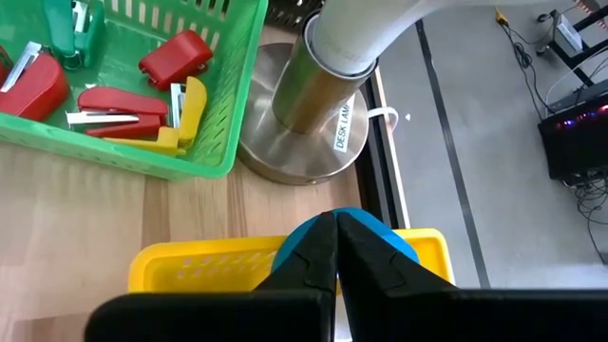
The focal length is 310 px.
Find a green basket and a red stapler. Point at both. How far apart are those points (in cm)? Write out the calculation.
Green basket: pixel (144, 22), depth: about 18.3 cm
Red stapler: pixel (176, 62), depth: about 17.3 cm
Offset in the image plane: about 3.7 cm
Depth offset = 18.3 - 17.3 = 1.0 cm
Straight-line distance = sqrt(offset in the image plane^2 + depth offset^2) = sqrt(3.7^2 + 1.0^2) = 3.8 cm
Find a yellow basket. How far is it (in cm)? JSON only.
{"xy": [224, 265], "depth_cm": 12.1}
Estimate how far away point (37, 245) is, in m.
0.134
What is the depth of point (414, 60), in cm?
190.0
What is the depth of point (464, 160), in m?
1.764
